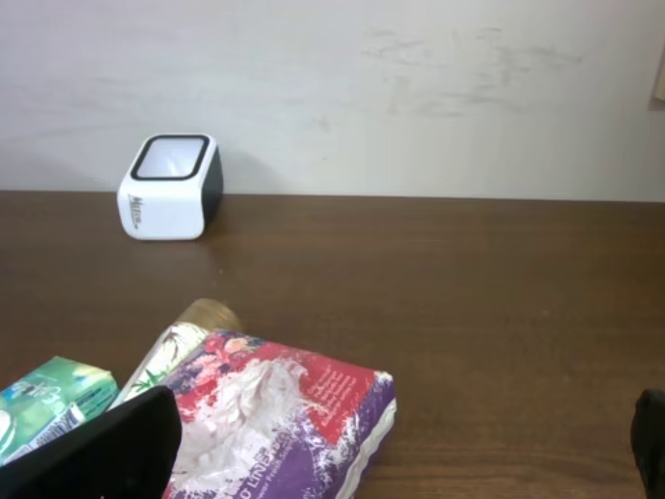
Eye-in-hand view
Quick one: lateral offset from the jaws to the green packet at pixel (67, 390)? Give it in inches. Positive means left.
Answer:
+8.1
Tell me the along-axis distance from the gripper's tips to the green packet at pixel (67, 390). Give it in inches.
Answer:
5.5
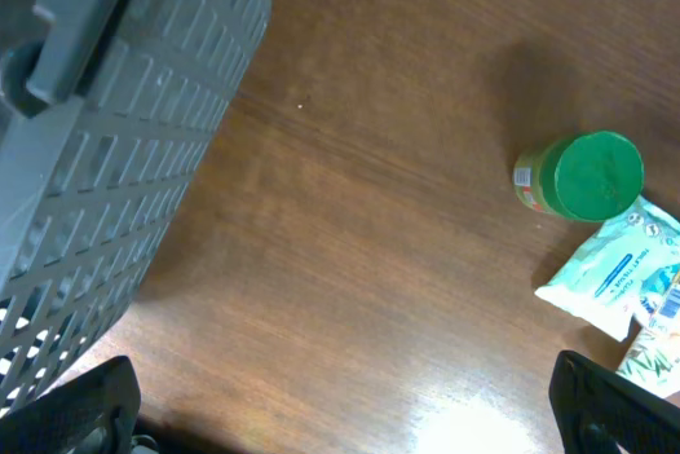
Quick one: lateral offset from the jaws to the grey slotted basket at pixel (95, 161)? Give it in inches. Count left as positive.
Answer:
+4.1
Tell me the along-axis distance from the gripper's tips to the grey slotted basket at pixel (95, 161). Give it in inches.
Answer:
3.8
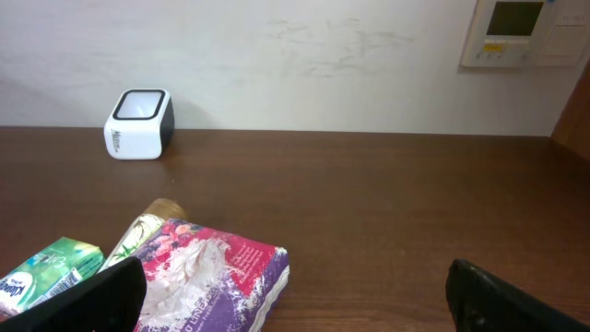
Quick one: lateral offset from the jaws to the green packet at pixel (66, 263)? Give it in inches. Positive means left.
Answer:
+8.2
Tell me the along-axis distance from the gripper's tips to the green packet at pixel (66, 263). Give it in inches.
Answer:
5.3
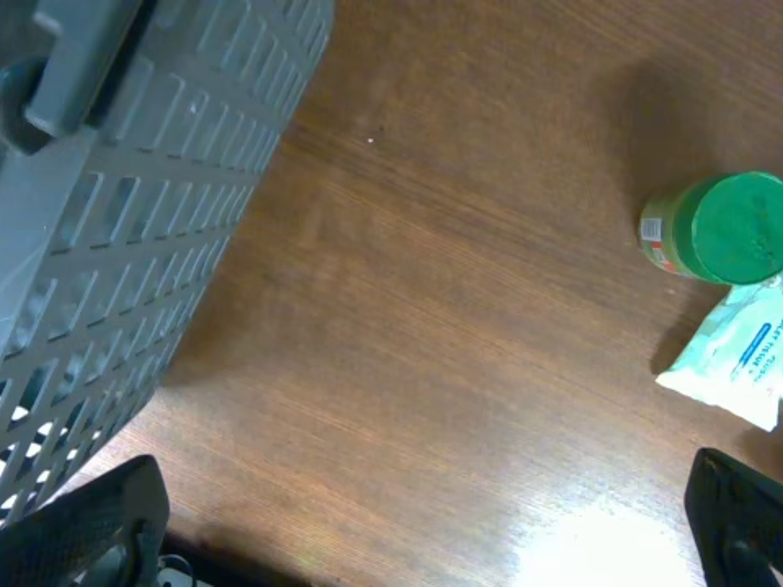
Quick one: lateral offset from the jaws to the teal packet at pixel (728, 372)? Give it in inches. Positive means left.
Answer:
-8.2
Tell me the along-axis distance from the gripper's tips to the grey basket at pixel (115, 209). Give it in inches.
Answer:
3.9
